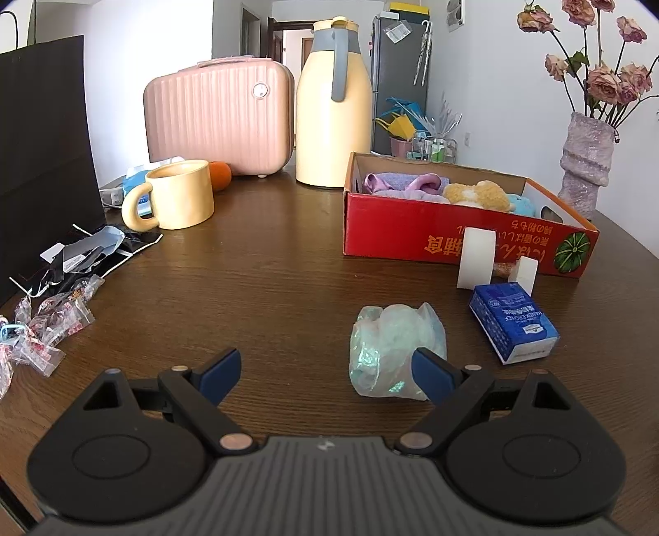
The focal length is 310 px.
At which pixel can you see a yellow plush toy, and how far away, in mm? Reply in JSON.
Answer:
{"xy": [478, 194], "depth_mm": 363}

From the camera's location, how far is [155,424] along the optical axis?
0.187 ft

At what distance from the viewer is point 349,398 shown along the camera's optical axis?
0.613 feet

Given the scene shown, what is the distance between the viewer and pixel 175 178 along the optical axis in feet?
1.158

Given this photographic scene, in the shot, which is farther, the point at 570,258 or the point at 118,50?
the point at 118,50

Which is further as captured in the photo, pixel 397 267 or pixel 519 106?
pixel 519 106

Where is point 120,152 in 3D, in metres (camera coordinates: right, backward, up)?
(-2.221, -2.554, 1.312)

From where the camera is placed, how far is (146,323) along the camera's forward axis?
9.31 inches

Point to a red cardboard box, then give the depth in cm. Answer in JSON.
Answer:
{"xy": [453, 237], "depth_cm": 30.6}

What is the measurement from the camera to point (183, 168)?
0.418m

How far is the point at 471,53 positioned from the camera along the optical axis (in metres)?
1.461

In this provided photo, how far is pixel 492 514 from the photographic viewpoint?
0.035 m

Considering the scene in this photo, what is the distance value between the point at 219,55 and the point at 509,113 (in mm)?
2524

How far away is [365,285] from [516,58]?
5.047 feet

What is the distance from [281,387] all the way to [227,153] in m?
0.498

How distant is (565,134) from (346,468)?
4.162 ft

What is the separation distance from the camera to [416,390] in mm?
165

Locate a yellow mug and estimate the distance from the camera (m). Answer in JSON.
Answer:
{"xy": [177, 196], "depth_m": 0.367}

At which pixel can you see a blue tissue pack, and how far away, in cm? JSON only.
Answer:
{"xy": [511, 324], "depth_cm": 20.7}

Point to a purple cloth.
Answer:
(396, 184)

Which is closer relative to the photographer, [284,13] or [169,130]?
[169,130]

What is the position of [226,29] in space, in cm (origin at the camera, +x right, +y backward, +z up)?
(-99.8, -219.8, 242.7)
